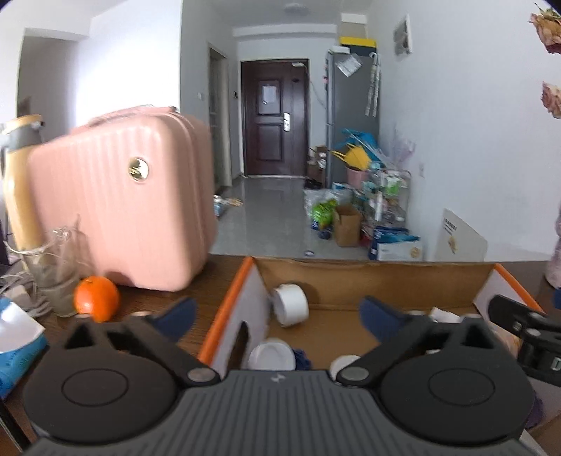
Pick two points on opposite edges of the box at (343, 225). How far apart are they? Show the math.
Real span ~ 22.6 cm
Edges: (333, 225), (360, 225)
Span in the image = 360 - 333 = 27 px
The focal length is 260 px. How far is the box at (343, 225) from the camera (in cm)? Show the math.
Depth = focal length * real span / span in the image = 260 * 22.6 / 27 = 217.6 cm
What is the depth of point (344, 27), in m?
2.59
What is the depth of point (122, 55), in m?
1.95
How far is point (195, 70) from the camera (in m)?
2.37
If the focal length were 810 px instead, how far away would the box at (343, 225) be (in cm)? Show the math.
Depth = focal length * real span / span in the image = 810 * 22.6 / 27 = 678.0 cm
